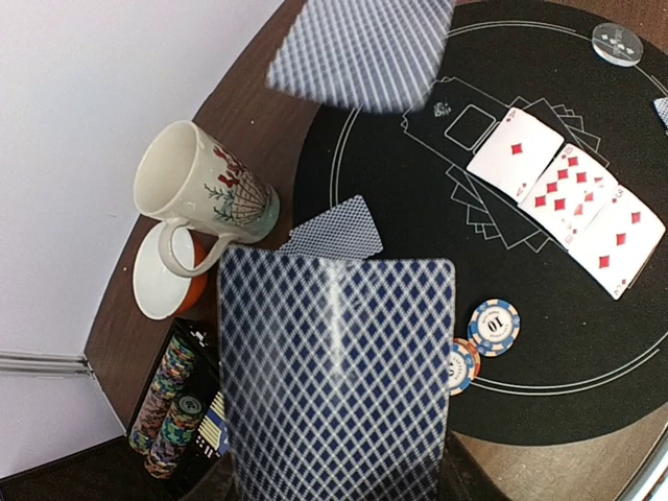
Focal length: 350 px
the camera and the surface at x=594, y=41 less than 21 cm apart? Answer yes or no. no
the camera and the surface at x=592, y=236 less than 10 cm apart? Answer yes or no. no
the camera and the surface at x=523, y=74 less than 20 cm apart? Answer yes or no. no
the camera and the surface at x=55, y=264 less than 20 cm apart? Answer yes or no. no
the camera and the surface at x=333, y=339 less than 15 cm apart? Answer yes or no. yes
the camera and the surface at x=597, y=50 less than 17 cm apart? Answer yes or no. no
